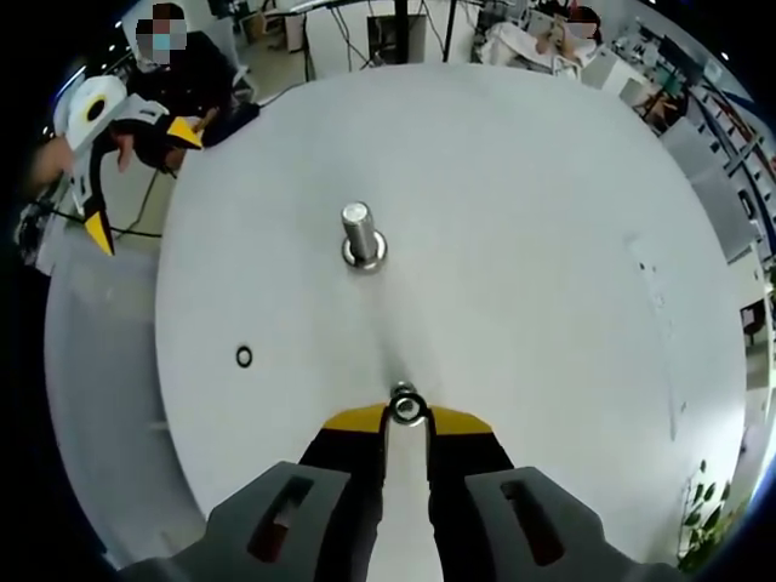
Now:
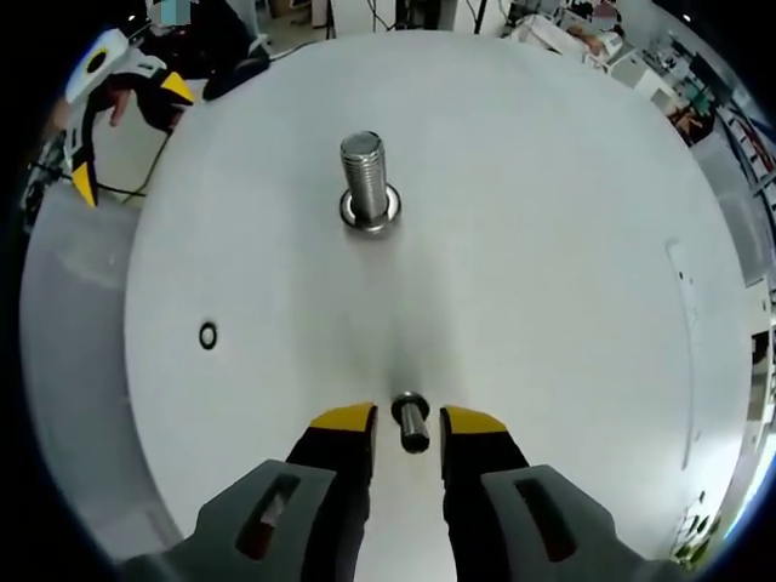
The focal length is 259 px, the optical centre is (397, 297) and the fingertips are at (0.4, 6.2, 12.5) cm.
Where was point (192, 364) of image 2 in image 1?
[230, 381]
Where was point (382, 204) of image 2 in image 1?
[373, 248]
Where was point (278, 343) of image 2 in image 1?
[302, 359]
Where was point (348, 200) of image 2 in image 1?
[347, 245]
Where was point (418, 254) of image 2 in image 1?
[406, 282]
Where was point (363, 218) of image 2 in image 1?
[359, 259]
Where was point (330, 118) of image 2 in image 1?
[321, 162]
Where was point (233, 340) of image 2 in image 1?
[266, 359]
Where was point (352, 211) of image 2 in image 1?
[351, 254]
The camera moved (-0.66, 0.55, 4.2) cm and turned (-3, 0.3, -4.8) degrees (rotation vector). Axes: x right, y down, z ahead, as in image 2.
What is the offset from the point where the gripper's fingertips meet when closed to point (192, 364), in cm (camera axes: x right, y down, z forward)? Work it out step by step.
In image 1: (230, 381)
Lens distortion: too large to triangulate
Depth: about 13.7 cm
Right of the camera: about -14.6 cm
Down from the camera: about 4.8 cm
From the fingertips = (right, down, depth) - fingertips = (-14.6, 4.8, 13.7) - (0.4, 6.2, 12.5) = (-15.0, -1.4, 1.2) cm
Would closing now pinch that exact spot? no
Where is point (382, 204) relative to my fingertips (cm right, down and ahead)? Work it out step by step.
In image 1: (373, 248)
Lens distortion: too large to triangulate
Depth: about 13.1 cm
Right of the camera: about -0.8 cm
Down from the camera: about -4.9 cm
From the fingertips = (right, down, depth) - fingertips = (-0.8, -4.9, 13.1) - (0.4, 6.2, 12.5) = (-1.2, -11.1, 0.6) cm
Would closing now pinch that exact spot? no
